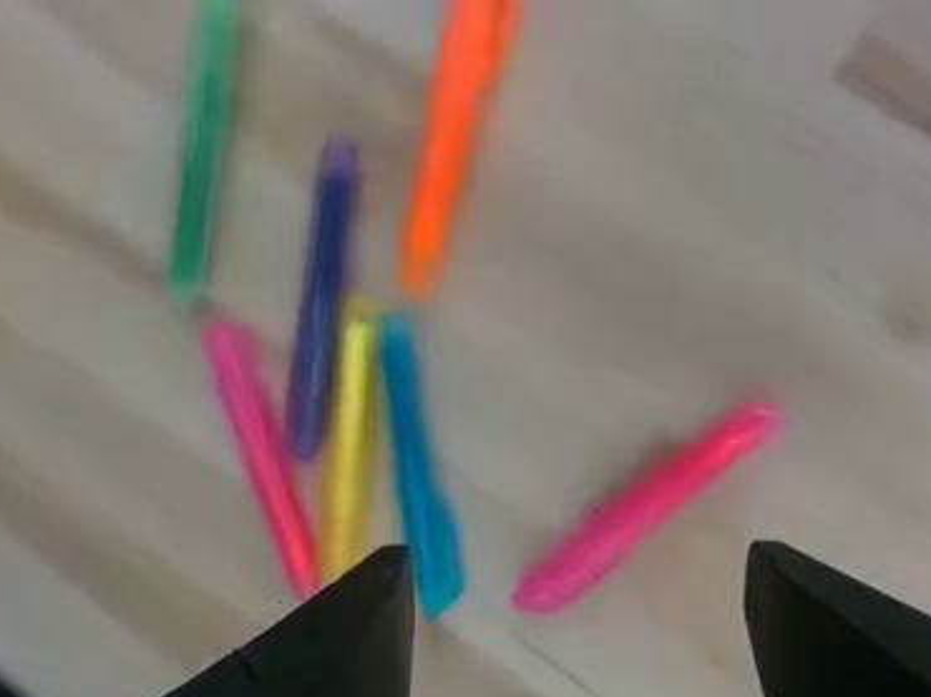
Input: If this photo were rotated 90 degrees clockwise, would the pink marker at pixel x=650, y=501 be above or below the orange marker at pixel x=459, y=109?
Output: below
Input: If I nudge the orange marker at pixel x=459, y=109 closer to the pink marker at pixel x=650, y=501, which way does it travel in the photo, right or left?
Output: right
Input: Starting a slow upward pan at the bottom of the picture, which would a viewer see before the other: the purple marker at pixel x=335, y=164 or the yellow marker at pixel x=353, y=444?
Output: the yellow marker
